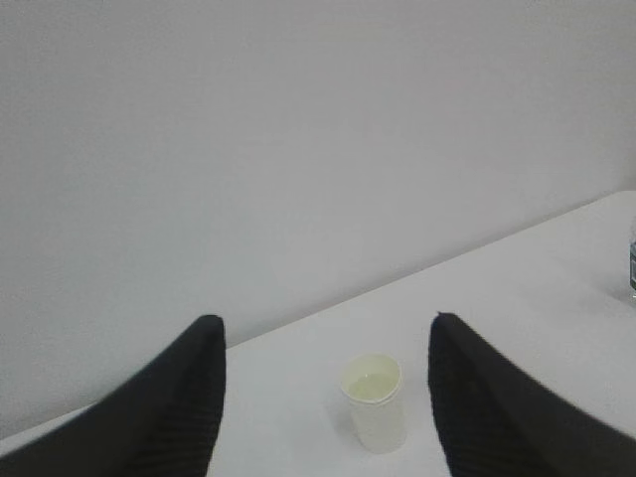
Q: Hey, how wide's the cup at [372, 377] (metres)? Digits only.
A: 0.051
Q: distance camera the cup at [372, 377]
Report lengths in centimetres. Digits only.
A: 55.0
